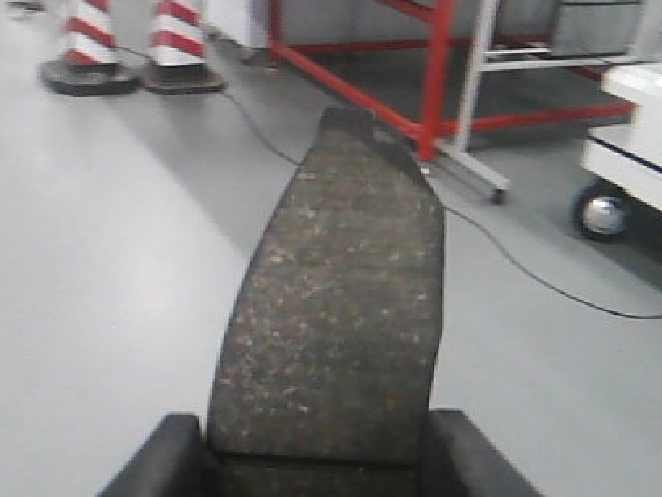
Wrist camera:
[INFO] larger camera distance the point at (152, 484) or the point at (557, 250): the point at (557, 250)
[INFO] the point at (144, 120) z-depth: 3.12 meters
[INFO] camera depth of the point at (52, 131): 2.92 meters
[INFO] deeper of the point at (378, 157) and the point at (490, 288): the point at (490, 288)
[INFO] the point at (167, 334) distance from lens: 1.87 meters
